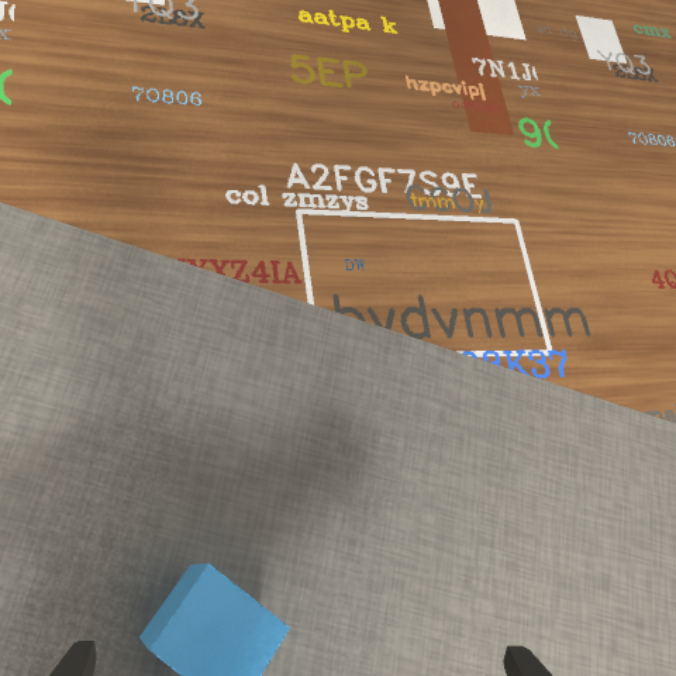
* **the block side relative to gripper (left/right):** Left.
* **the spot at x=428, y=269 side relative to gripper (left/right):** Right.
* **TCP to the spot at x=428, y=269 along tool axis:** 24.6 cm.
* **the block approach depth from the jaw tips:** 6.4 cm.
